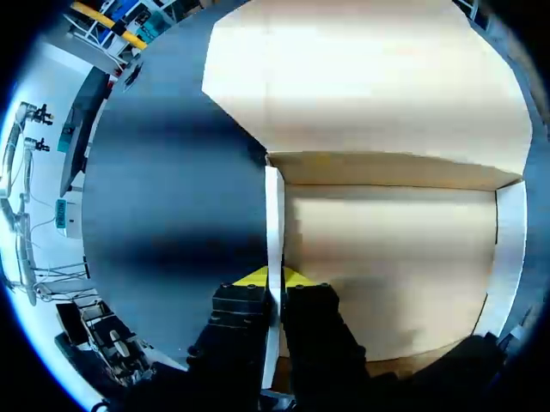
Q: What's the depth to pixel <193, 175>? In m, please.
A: Its depth is about 0.138 meters.
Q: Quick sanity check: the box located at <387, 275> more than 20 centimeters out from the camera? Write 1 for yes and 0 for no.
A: 0
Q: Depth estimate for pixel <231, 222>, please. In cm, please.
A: 12.3 centimeters.
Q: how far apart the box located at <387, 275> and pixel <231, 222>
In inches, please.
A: approx 4.3 inches
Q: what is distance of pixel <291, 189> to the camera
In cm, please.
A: Roughly 11.2 centimeters.
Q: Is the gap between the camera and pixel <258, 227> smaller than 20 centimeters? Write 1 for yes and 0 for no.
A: 1
